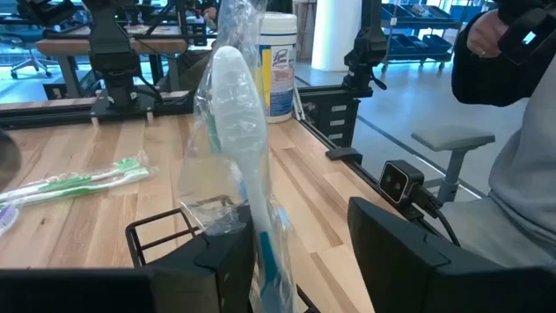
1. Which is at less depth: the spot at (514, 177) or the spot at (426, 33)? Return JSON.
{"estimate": "spot at (514, 177)"}
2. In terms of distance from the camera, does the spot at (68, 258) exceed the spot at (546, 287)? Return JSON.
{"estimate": true}
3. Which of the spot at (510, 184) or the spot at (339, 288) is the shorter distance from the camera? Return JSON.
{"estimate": "spot at (339, 288)"}
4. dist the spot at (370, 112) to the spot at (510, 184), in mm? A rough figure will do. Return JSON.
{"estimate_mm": 2605}
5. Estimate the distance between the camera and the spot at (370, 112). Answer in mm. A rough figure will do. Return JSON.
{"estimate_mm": 3139}
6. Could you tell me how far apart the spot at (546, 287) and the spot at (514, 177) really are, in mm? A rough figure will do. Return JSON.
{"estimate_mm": 778}
